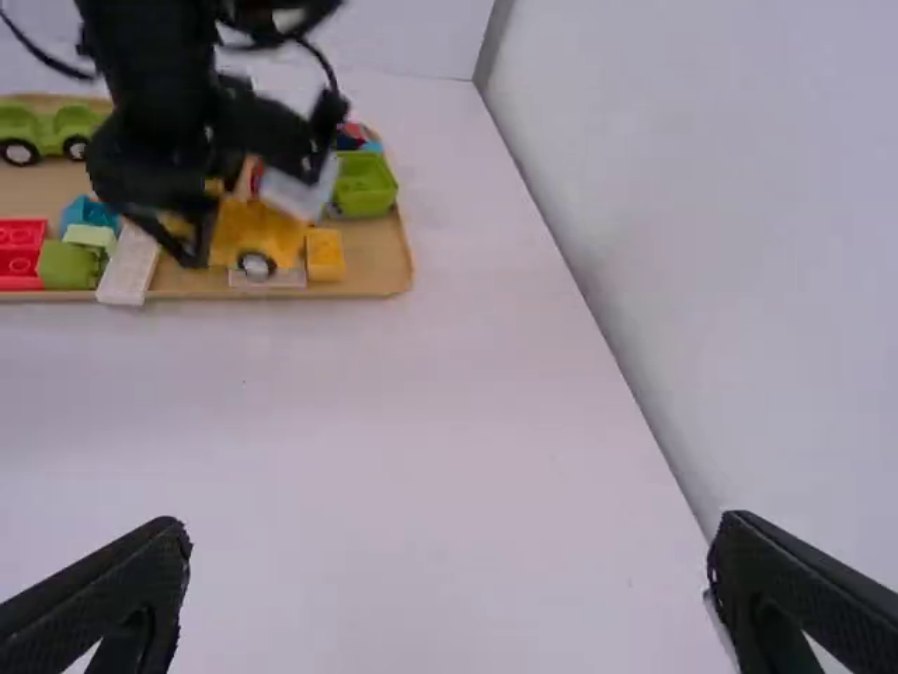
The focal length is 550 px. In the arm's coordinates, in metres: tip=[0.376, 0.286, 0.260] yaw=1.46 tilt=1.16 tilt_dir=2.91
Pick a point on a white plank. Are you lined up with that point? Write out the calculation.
White plank: pixel (129, 266)
Going straight down, the gripper lands: below the picture
Gap right in the picture ≈ -0.201 m
Gap up in the picture ≈ 0.296 m
Picture right, in the arm's axes = (cos(yaw), sin(yaw)) = (cos(1.46), sin(1.46)) = (0.111, 0.994)
Picture up, in the arm's axes = (-sin(yaw), cos(yaw)) = (-0.994, 0.111)
Move = gap right × picture right + gap up × picture up = -0.201 × (0.111, 0.994) + 0.296 × (-0.994, 0.111) = (-0.317, -0.167) m
Target = tip + move = (0.376, 0.286) + (-0.317, -0.167) = (0.059, 0.119) m
Length of the move = √((-0.317)² + (-0.167)²) = 0.358 m
Lined up (within 0.02 m)? 0.358 ≥ 0.02, so no
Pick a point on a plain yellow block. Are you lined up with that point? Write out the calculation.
Plain yellow block: pixel (324, 254)
Going straight down, the gripper lands: below the picture
Gap right in the picture ≈ -0.051 m
Gap up in the picture ≈ 0.344 m
Picture right, in the arm's axes = (cos(yaw), sin(yaw)) = (cos(1.46), sin(1.46)) = (0.111, 0.994)
Picture up, in the arm's axes = (-sin(yaw), cos(yaw)) = (-0.994, 0.111)
Move = gap right × picture right + gap up × picture up = -0.051 × (0.111, 0.994) + 0.344 × (-0.994, 0.111) = (-0.348, -0.013) m
Target = tip + move = (0.376, 0.286) + (-0.348, -0.013) = (0.028, 0.273) m
Length of the move = √((-0.348)² + (-0.013)²) = 0.348 m
Lined up (within 0.02 m)? 0.348 ≥ 0.02, so no
